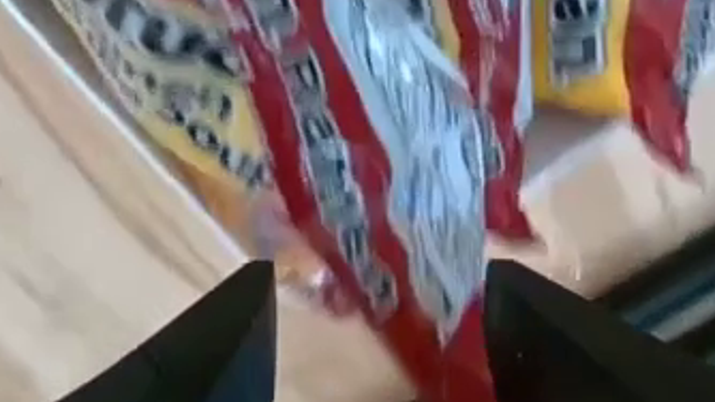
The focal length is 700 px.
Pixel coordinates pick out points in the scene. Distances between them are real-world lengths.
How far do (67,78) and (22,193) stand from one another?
47mm

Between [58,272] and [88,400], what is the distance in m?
0.216

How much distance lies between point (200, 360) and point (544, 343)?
40 mm

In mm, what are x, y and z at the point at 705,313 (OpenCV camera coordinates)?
(171, 55, 353)

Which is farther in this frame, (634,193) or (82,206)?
(634,193)

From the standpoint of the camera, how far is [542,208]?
30.8 cm

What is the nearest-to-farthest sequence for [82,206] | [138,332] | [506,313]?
[506,313] < [82,206] < [138,332]

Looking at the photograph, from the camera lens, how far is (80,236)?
0.834ft

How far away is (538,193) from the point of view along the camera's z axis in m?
0.303

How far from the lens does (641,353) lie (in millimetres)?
74

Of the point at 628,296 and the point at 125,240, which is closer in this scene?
the point at 125,240

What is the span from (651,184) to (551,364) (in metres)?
0.260

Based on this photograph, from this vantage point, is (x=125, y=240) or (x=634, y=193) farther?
(x=634, y=193)

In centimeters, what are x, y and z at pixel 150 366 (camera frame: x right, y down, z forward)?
(-2.1, 1.7, 7.0)

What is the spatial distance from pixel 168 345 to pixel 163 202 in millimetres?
191

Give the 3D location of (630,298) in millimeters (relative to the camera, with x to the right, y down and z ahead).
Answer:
(130, 46, 340)

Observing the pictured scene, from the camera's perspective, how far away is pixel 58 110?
22.9cm

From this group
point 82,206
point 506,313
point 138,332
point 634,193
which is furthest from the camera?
point 634,193

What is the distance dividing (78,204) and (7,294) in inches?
1.88

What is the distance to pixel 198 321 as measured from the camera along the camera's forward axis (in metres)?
0.081

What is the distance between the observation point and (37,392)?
0.929 feet

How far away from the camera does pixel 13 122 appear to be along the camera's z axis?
0.744ft

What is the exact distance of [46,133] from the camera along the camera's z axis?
0.232 meters
